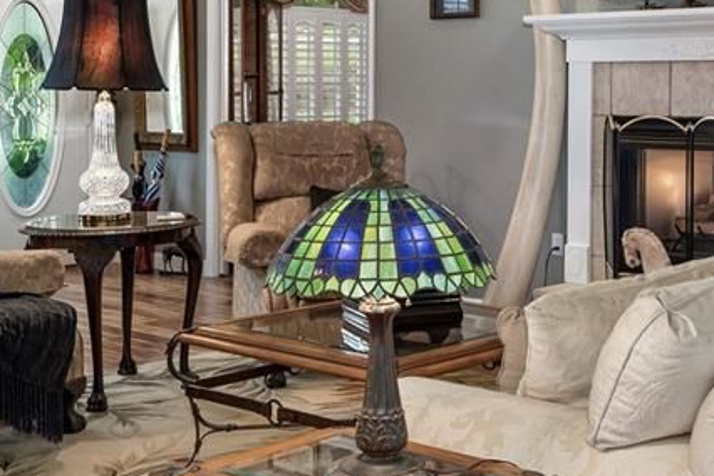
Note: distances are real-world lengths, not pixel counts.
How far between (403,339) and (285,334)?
34 cm

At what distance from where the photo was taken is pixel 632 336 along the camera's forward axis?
2086 mm

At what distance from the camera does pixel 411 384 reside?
256 cm

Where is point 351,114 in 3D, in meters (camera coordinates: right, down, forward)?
(-0.04, -0.84, 8.54)

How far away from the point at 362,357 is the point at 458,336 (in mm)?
549

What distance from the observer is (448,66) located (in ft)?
21.0

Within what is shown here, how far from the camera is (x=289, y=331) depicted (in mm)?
3734

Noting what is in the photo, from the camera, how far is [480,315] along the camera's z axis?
407cm

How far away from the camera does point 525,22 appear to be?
18.4 ft

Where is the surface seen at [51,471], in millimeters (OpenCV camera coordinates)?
(-900, 688, 3965)

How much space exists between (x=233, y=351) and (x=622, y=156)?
7.85 feet

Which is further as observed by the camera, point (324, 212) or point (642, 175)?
point (642, 175)

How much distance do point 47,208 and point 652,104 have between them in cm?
444

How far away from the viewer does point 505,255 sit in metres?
5.68

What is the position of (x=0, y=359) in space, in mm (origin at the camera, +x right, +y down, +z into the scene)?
(-1043, 350, 3918)

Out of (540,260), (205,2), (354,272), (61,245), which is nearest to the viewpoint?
(354,272)

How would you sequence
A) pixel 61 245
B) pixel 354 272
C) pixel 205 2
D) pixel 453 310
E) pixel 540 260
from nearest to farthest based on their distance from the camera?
pixel 354 272
pixel 453 310
pixel 61 245
pixel 540 260
pixel 205 2

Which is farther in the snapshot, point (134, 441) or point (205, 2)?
point (205, 2)

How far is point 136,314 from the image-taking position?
6.53 meters

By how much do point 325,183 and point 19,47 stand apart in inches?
116

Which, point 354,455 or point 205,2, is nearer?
point 354,455

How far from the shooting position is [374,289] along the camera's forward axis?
1.89 metres

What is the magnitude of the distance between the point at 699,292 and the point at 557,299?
1.03ft
